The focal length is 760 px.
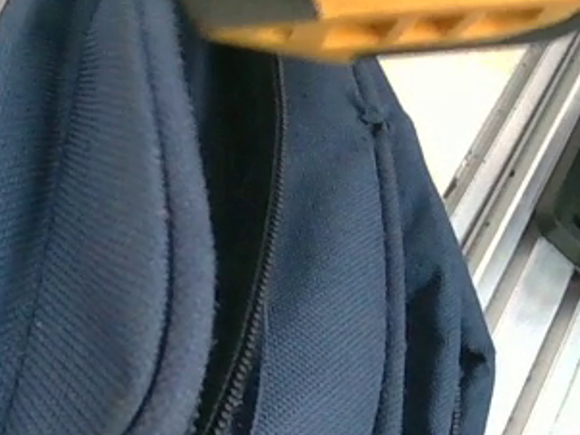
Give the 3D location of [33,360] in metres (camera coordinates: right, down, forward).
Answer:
(-0.028, 0.016, 0.079)

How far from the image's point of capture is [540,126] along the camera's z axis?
0.375 meters

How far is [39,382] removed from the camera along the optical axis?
0.252 ft

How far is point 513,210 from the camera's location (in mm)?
349

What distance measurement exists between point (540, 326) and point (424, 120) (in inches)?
3.94

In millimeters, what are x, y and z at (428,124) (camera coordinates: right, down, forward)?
(58, -39, 346)

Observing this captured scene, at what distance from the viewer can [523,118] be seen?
375 mm

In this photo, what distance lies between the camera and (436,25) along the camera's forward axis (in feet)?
0.357

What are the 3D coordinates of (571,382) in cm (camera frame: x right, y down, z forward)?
(11.6, 6.9, 33.2)

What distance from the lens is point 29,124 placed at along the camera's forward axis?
3.98 inches

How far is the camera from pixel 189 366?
76 mm

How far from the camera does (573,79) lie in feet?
1.263

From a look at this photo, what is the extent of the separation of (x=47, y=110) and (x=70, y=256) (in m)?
0.027

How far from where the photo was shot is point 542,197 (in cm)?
35.3
